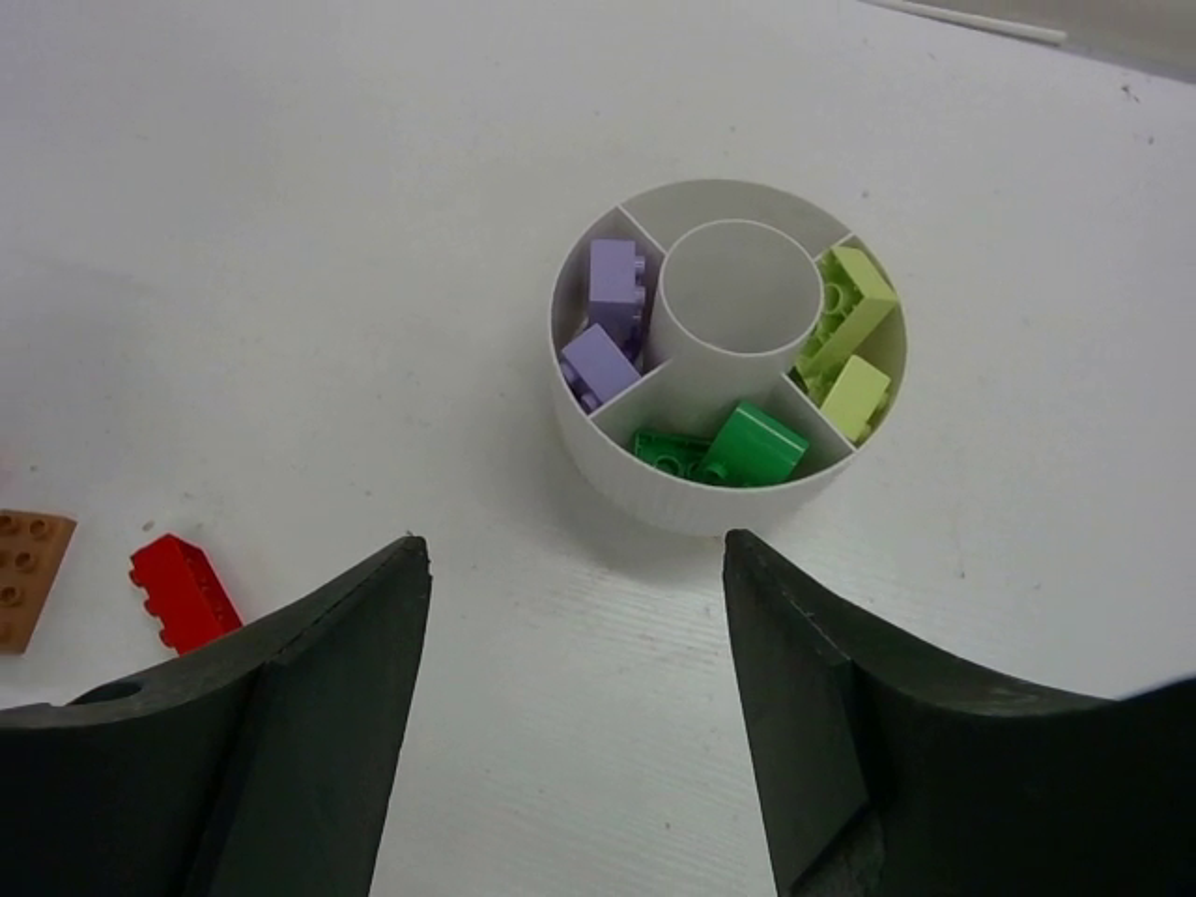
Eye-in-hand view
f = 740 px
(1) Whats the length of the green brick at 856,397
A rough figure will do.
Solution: I make the green brick at 856,397 about 30 mm.
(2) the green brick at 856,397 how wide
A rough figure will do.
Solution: Around 20 mm across.
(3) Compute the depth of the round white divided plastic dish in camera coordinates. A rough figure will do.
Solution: Close to 305 mm.
